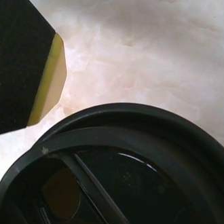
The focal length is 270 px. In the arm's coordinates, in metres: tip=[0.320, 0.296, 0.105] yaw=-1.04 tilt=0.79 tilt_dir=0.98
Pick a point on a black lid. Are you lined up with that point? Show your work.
Black lid: pixel (131, 195)
Spot straight below the gripper: (126, 211)
Error right in the picture: about 0.011 m
Error up in the picture: about 0.007 m
Picture right, in the arm's axes = (cos(yaw), sin(yaw)) = (cos(-1.04), sin(-1.04)) = (0.506, -0.862)
Picture up, in the arm's axes = (-sin(yaw), cos(yaw)) = (0.862, 0.506)
Move = error right * picture right + error up * picture up = 0.011 * (0.506, -0.862) + 0.007 * (0.862, 0.506) = (0.012, -0.006) m
Target = tip + move = (0.320, 0.296) + (0.012, -0.006) = (0.332, 0.290) m
Length of the move = sqrt(0.012^2 + (-0.006)^2) = 0.013 m
Lined up (within 0.02 m)? 0.013 < 0.02, so yes
